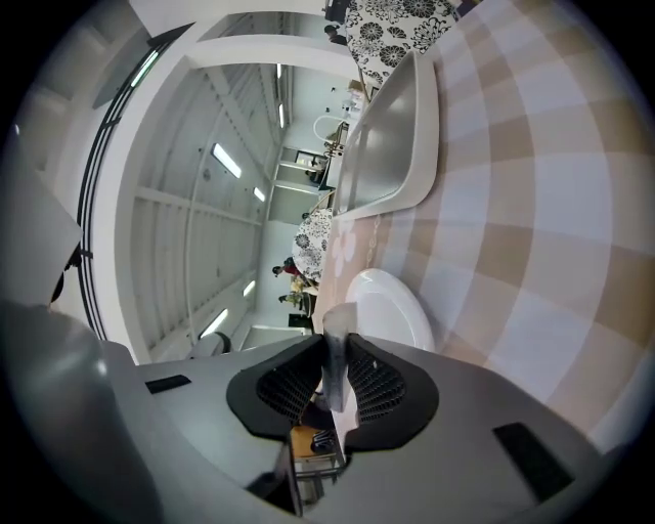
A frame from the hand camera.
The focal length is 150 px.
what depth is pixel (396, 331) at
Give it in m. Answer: 0.149 m.
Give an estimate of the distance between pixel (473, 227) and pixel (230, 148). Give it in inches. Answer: 152.9 in.
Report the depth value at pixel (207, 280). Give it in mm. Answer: 2613 mm.
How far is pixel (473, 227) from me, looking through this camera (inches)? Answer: 3.2 in.
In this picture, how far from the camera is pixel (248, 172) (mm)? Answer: 3550 mm.
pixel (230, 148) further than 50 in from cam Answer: Yes.
